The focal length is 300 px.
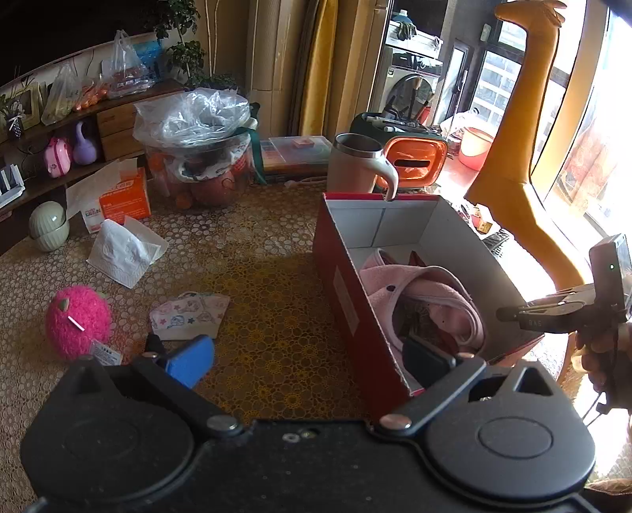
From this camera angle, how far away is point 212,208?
51.0cm

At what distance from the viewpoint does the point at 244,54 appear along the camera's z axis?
1399mm

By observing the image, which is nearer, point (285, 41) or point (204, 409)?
point (204, 409)

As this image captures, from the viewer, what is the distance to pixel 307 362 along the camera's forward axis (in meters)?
0.332

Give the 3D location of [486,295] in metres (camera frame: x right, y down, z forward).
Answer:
(0.244, 0.036, 0.356)

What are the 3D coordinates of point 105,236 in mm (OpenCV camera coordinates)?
(-336, -54, 397)

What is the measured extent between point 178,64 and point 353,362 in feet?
5.806

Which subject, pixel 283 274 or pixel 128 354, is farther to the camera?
pixel 283 274

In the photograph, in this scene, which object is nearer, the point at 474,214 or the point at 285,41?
the point at 474,214

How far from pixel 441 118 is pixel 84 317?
285.5 cm

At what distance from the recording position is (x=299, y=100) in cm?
149.7

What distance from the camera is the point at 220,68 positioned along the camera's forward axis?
1.380m

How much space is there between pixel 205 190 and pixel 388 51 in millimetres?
1577

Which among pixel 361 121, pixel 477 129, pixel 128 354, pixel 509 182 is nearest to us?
pixel 128 354

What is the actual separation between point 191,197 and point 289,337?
316 millimetres

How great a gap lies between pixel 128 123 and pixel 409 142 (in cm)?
139.8

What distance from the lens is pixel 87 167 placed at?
1.181 m

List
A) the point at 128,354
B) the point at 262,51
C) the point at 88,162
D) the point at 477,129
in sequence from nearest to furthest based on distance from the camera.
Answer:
the point at 128,354 < the point at 88,162 < the point at 262,51 < the point at 477,129

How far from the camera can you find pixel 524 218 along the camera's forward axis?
78.4 centimetres

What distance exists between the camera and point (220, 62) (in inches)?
53.23

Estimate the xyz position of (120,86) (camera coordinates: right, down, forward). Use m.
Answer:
(-0.990, -0.955, 1.070)

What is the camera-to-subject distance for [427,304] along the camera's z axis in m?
0.342

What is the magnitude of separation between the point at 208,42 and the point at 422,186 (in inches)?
58.70
